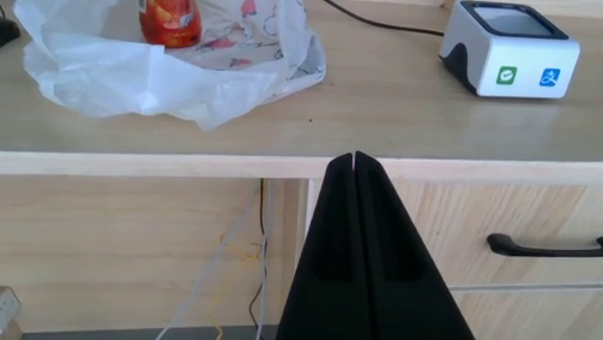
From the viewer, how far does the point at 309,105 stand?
33.5 centimetres

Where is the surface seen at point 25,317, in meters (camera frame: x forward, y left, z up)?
(1.116, 0.779, -0.418)

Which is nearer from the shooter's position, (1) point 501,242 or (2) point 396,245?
(2) point 396,245

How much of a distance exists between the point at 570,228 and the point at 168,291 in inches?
39.53

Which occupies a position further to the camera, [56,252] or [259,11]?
[56,252]

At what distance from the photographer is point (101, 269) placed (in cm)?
100.9

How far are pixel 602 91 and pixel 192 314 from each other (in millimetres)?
1108

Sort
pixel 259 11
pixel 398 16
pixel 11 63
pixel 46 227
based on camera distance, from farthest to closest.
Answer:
pixel 46 227, pixel 398 16, pixel 259 11, pixel 11 63

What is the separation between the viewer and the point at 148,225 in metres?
0.925

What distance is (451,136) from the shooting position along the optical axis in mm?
303

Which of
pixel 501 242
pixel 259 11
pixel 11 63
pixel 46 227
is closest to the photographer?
pixel 501 242

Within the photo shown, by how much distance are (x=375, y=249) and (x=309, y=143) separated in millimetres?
210

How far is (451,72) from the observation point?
1.329 feet

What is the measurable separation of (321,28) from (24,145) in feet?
1.200

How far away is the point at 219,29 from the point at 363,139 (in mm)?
274

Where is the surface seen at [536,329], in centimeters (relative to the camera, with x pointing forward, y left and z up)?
(40.5, -25.7, -17.5)

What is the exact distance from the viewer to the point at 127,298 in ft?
3.558

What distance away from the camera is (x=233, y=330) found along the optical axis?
3.712 feet

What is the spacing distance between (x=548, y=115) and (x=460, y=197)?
0.424 feet

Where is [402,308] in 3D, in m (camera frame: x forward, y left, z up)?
(0.069, -0.018, -0.025)

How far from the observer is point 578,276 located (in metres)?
0.357

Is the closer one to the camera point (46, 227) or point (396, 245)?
point (396, 245)

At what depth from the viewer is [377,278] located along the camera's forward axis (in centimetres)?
7.4
